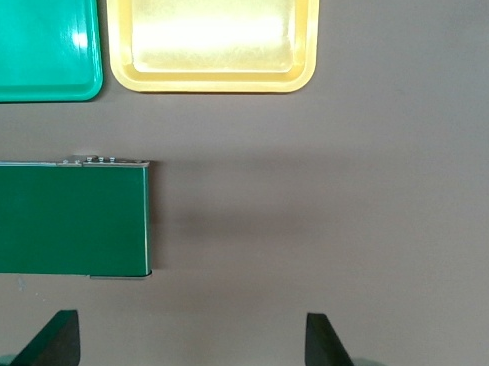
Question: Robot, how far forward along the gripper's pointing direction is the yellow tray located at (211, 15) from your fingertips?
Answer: 0.375 m from the fingertips.

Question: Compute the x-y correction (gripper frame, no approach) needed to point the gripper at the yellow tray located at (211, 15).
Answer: It's 0.001 m to the right and 0.237 m up.

